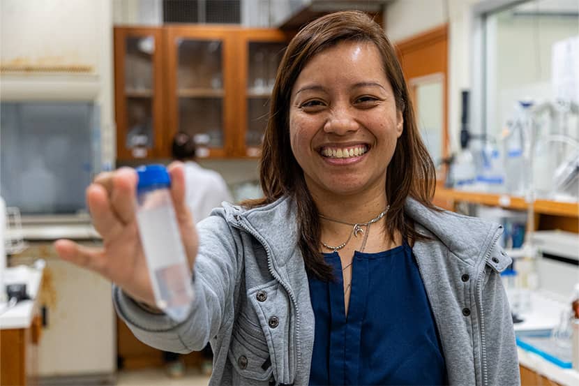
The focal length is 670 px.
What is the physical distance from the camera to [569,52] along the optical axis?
2.78 metres

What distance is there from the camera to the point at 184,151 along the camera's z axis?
4438 millimetres

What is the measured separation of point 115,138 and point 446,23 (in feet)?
8.04

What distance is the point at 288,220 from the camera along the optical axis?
1230 millimetres

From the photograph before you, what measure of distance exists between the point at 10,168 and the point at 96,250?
3.99 m

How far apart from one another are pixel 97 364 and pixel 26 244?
88cm

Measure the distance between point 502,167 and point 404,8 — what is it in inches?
68.2

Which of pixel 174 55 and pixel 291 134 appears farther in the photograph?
pixel 174 55

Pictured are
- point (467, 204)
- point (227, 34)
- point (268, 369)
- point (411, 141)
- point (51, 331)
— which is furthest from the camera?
point (227, 34)

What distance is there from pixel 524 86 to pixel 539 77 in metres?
0.13

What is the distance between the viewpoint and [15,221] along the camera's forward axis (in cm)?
422

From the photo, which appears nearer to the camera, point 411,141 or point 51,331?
point 411,141

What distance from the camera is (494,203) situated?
9.41ft

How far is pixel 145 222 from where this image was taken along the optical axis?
731 millimetres

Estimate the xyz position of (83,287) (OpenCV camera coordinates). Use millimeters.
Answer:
(-1305, 596, 4227)

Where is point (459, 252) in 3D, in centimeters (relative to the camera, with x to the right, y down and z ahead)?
(31, 11, 123)

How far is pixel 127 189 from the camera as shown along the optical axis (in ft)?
2.31

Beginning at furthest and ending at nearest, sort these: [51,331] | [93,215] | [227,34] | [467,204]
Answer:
[227,34], [51,331], [467,204], [93,215]

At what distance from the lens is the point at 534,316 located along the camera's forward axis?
252 cm

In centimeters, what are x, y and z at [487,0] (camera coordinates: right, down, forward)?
(100, -98, 339)

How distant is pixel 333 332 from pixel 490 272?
1.03 feet

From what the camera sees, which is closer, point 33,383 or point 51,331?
point 33,383

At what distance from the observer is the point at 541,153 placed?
9.13 feet
